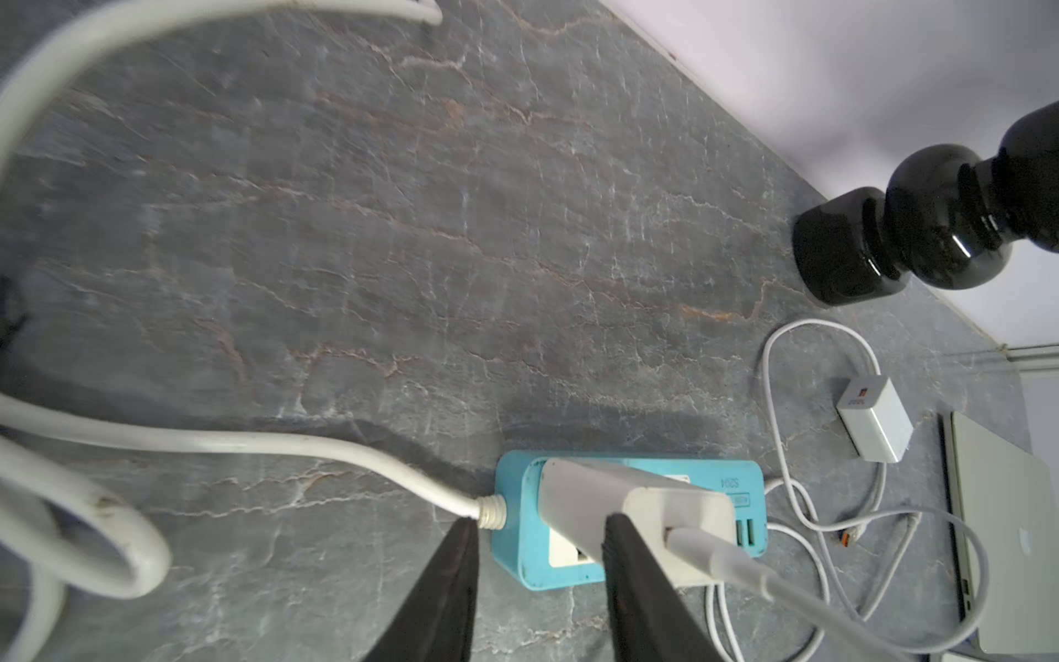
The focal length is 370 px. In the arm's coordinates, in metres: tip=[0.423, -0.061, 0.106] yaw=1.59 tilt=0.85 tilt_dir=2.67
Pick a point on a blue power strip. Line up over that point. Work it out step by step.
Blue power strip: at (524, 545)
Going straight down, the gripper lands at: (533, 537)
Error right in the image: about 0.028 m (measured in the arm's xy plane; from this camera angle, the point appears left of the landing spot)
Error up in the image: about -0.019 m
Image right, in the arm's axes = (cos(yaw), sin(yaw)) = (cos(1.59), sin(1.59)) = (-0.019, 1.000)
Image up, in the arm's axes = (-sin(yaw), cos(yaw)) = (-1.000, -0.019)
Move = error right * image right + error up * image up = 0.028 * (-0.019, 1.000) + (-0.019) * (-1.000, -0.019) = (0.018, 0.028) m
Target = tip + move = (0.423, -0.061) + (0.018, 0.028) = (0.441, -0.033) m
Distance to move = sqrt(0.018^2 + 0.028^2) = 0.033 m
Lined up before moving (within 0.02 m)? 0.033 >= 0.02, so no
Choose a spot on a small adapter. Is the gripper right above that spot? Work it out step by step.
Small adapter: at (873, 412)
Going straight down, the gripper lands at: (533, 537)
Error right in the image: about 0.342 m
Error up in the image: about 0.036 m
Image right, in the arm's axes = (cos(yaw), sin(yaw)) = (cos(1.59), sin(1.59)) = (-0.019, 1.000)
Image up, in the arm's axes = (-sin(yaw), cos(yaw)) = (-1.000, -0.019)
Move = error right * image right + error up * image up = 0.342 * (-0.019, 1.000) + 0.036 * (-1.000, -0.019) = (-0.042, 0.341) m
Target = tip + move = (0.423, -0.061) + (-0.042, 0.341) = (0.381, 0.280) m
Distance to move = sqrt((-0.042)^2 + 0.341^2) = 0.344 m
Lined up (within 0.02 m)? 0.344 >= 0.02, so no
